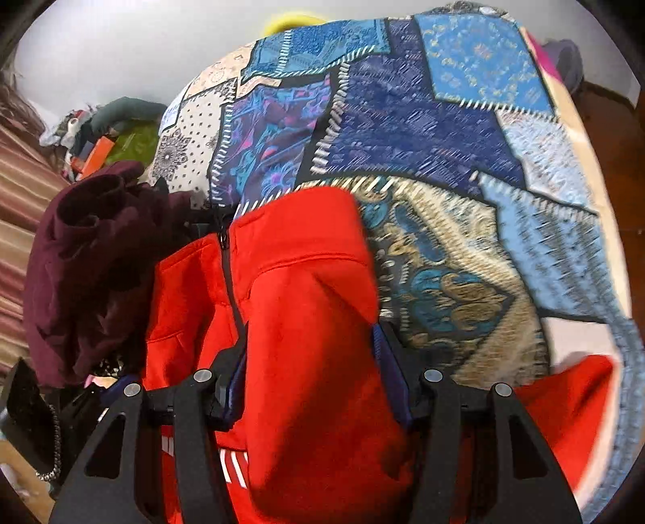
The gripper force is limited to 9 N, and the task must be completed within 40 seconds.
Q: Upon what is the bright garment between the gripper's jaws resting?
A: A patchwork quilt
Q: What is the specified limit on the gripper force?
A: 9 N
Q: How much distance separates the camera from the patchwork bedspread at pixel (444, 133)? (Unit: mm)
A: roughly 204 millimeters
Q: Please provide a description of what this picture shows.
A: A black two-jawed gripper is positioned over a red zippered garment lying on a predominantly blue patchwork quilt, with a dark maroon cloth to the left and a pile of assorted items behind it.
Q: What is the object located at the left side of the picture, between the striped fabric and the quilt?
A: A crumpled dark maroon cloth
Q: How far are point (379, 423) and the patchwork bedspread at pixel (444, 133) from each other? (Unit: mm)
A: roughly 258 millimeters
